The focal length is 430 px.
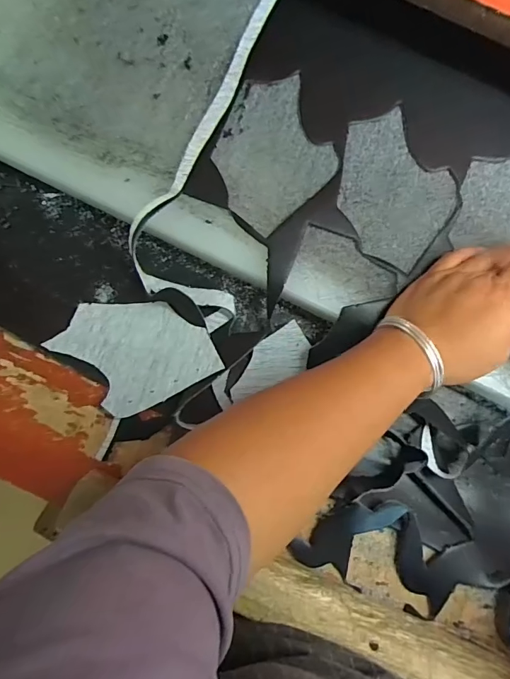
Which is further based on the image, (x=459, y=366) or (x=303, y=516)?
(x=459, y=366)

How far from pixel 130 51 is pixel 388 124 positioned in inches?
9.13

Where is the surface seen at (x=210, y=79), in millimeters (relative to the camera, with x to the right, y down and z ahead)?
(-39, -227, 373)

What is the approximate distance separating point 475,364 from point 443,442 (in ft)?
0.373

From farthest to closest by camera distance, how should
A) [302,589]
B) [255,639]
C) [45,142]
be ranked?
[45,142] → [302,589] → [255,639]

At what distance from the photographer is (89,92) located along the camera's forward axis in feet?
1.197

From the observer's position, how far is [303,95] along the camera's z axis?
376 millimetres

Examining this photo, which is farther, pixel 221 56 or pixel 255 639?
pixel 221 56

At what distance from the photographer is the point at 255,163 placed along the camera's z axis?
370 millimetres

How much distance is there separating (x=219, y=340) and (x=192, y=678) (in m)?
0.252

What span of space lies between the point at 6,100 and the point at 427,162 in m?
0.364

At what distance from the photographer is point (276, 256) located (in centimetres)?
36.1

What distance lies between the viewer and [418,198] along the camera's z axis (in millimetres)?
374

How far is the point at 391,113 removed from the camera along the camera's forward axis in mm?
378

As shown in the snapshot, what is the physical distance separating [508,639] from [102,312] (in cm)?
43.5

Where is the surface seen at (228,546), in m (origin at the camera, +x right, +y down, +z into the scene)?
(-0.013, 0.100, 0.207)

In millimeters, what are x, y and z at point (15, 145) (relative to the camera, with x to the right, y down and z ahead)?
(-205, -166, 363)

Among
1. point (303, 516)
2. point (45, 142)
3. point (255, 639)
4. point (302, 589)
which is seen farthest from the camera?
point (45, 142)

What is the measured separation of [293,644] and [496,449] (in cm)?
24.3

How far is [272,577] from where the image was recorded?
12.39 inches

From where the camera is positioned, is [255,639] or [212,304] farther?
[212,304]

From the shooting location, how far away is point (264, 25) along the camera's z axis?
37.7 cm

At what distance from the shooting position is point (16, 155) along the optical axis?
36.8cm
